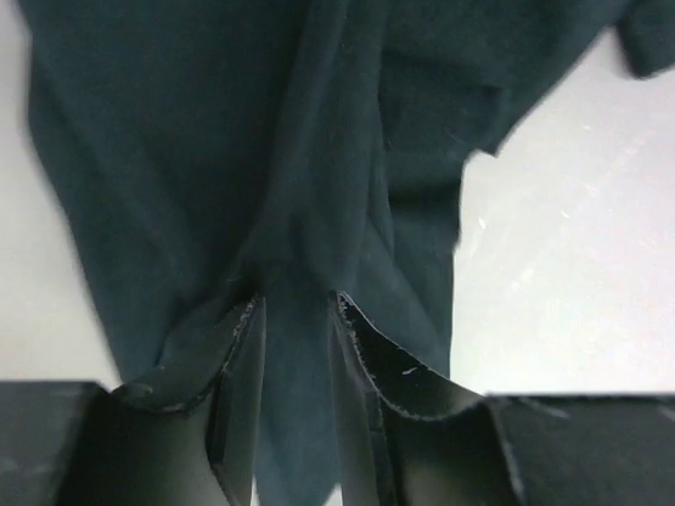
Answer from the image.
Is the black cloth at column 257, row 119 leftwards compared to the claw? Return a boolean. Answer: true
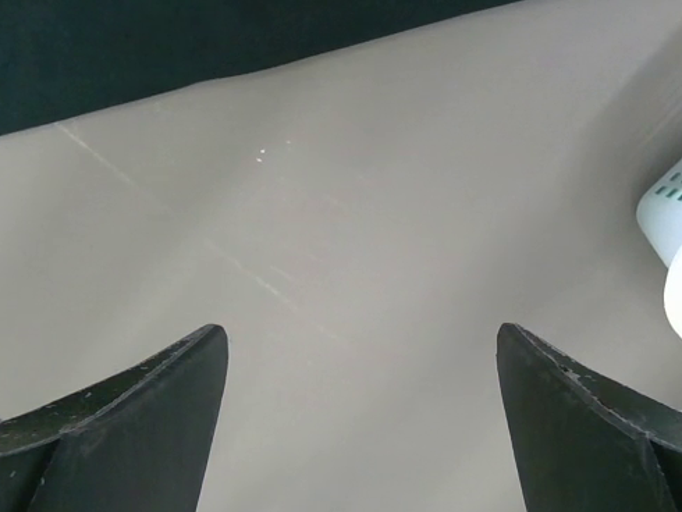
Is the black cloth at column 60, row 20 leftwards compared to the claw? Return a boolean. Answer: true
